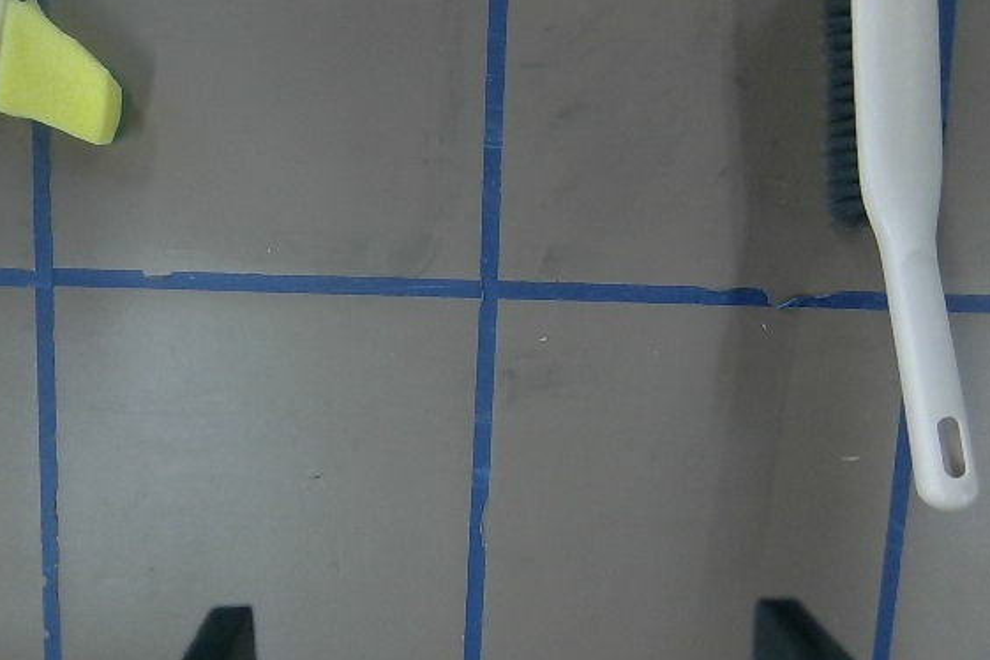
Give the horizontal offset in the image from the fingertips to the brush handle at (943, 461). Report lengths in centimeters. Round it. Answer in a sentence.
Taken left-right from the claw, the brush handle at (943, 461) is located 22 cm right.
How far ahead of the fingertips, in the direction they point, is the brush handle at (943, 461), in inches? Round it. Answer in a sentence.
Along where the gripper points, the separation between its tips and the brush handle at (943, 461) is 8 in.
